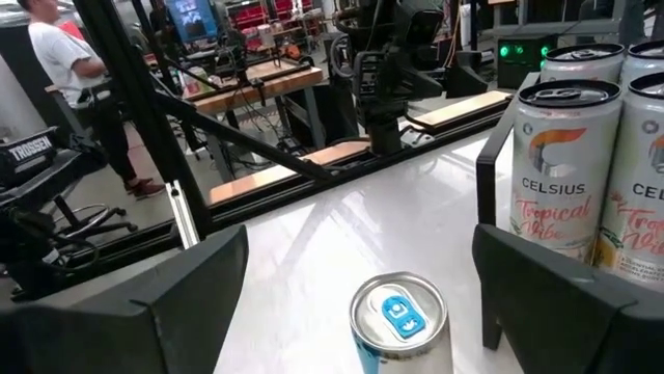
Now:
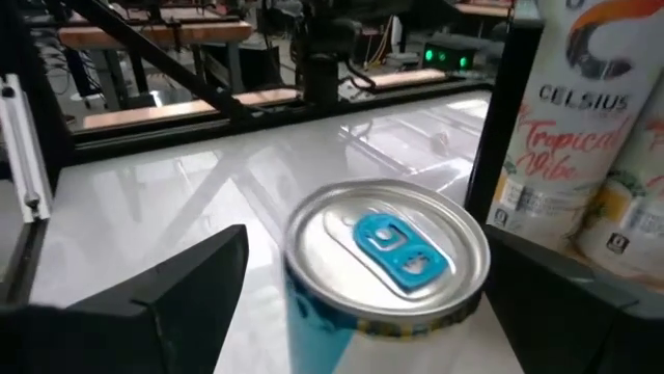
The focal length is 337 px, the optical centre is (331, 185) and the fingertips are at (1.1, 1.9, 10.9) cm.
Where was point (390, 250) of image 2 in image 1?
[398, 317]
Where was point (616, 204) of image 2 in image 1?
[608, 252]
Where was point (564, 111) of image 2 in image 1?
[541, 195]
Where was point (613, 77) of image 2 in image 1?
[566, 174]
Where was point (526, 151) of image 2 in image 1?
[524, 219]
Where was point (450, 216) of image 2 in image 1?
[432, 289]
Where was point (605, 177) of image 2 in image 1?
[596, 231]
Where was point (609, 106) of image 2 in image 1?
[570, 192]
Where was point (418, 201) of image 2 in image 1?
[417, 282]
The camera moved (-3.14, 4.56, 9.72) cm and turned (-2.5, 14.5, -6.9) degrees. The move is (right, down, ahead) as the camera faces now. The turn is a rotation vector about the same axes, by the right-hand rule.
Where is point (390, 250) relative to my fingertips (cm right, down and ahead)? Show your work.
Match in image 1: (398, 317)
Lens distortion: small
With the camera's turn undone = (398, 317) rotated by (2.5, -14.5, 6.9) degrees = (297, 301)
Disparity in x = 297 − 390 = -93 px
Pixels from centre = 297 − 331 = -34 px
Depth = (focal length × move right − pixels from centre × move ahead) / disparity = (337 × (-3.14) − (-34) × 9.72) / (-93) = (-1058.18 − (-330.48)) / (-93) = -727.7 / (-93) = 7.8 cm
Right of the camera = (x − centre x) × depth / focal length = (390 − 331) × 7.8 / 337 = 1.4 cm
Down from the camera = (y − centre y) × depth / focal length = (250 − 185) × 7.8 / 337 = 1.5 cm
Offset = (right, down, depth) − fingertips = (1.4, 1.5, 7.8) − (1.1, 1.9, 10.9) = (0.3, -0.4, -3.1) cm
Between the fingers? maybe
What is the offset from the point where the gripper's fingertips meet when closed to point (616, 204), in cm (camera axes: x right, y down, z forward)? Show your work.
Match in image 1: (608, 252)
Lens distortion: small
With the camera's turn undone = (608, 252) rotated by (2.5, -14.5, 6.9) degrees = (479, 251)
Disparity in x = 479 − 616 = -137 px
Pixels from centre = 479 − 331 = 148 px
Depth = (focal length × move right − pixels from centre × move ahead) / disparity = (337 × (-3.14) − 148 × 9.72) / (-137) = (-1058.18 − 1438.56) / (-137) = -2496.74 / (-137) = 18.2 cm
Right of the camera ≈ 15.7 cm
Down from the camera ≈ 1.1 cm
Offset = (right, down, depth) − fingertips = (15.7, 1.1, 18.2) − (1.1, 1.9, 10.9) = (14.6, -0.8, 7.3) cm
Between the fingers? no
